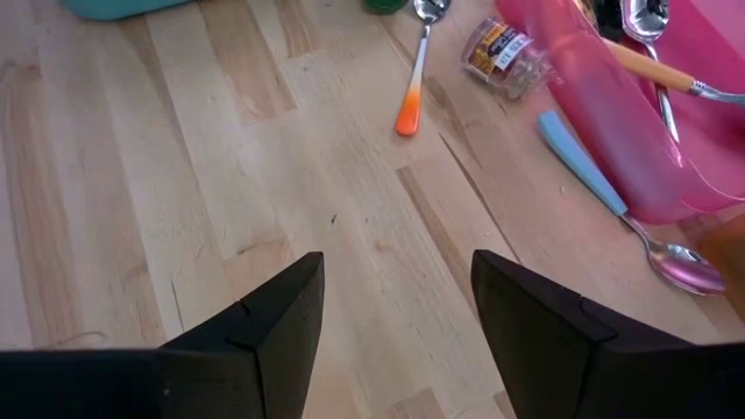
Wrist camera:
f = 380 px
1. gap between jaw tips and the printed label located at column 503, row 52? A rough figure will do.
The gap from the gripper tips to the printed label located at column 503, row 52 is around 0.22 m.
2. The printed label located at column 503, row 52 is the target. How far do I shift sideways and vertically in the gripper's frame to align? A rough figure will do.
To line the gripper up with the printed label located at column 503, row 52 in its own frame, it should move 0.08 m to the right and 0.06 m up.
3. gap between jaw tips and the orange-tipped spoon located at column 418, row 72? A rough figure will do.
The gap from the gripper tips to the orange-tipped spoon located at column 418, row 72 is around 0.23 m.
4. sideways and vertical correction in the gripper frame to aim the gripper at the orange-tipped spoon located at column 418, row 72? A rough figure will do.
In the gripper frame, pointing the fingers straight at the orange-tipped spoon located at column 418, row 72 calls for a shift of 0.03 m to the right and 0.05 m up.
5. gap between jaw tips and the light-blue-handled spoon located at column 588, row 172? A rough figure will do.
The gap from the gripper tips to the light-blue-handled spoon located at column 588, row 172 is around 0.21 m.
